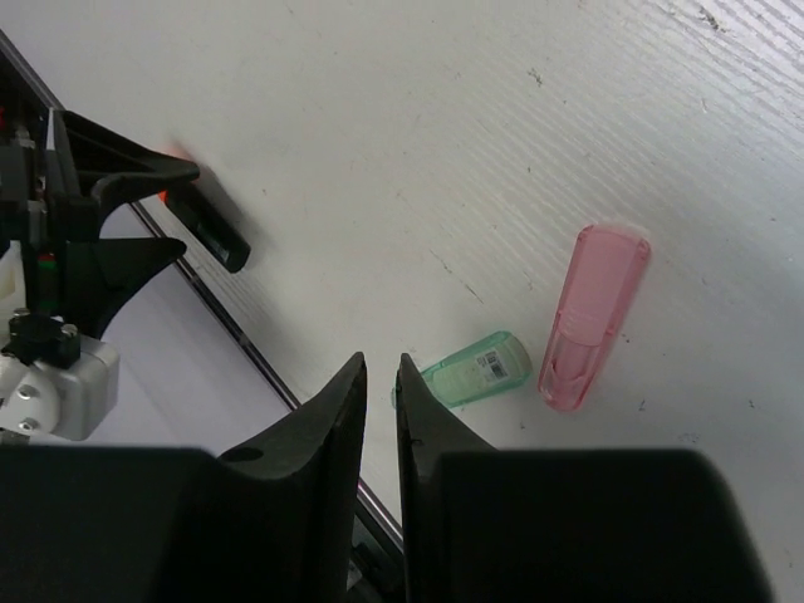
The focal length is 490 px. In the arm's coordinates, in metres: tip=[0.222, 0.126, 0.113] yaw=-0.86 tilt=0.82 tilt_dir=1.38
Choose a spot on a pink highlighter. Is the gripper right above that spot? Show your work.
Pink highlighter: at (609, 256)
Spot straight below the gripper: (510, 294)
Gap right in the picture ~ 0.044 m
Gap up in the picture ~ 0.024 m
Picture right, in the arm's axes = (cos(yaw), sin(yaw)) = (cos(-0.86), sin(-0.86)) = (0.652, -0.758)
Picture up, in the arm's axes = (-sin(yaw), cos(yaw)) = (0.758, 0.652)
Move = gap right * picture right + gap up * picture up = 0.044 * (0.652, -0.758) + 0.024 * (0.758, 0.652) = (0.047, -0.018) m
New position = tip + move = (0.222, 0.126) + (0.047, -0.018) = (0.269, 0.108) m
Length of the move = sqrt(0.047**2 + (-0.018)**2) = 0.050 m
Lined up (within 0.02 m)? 0.050 >= 0.02, so no
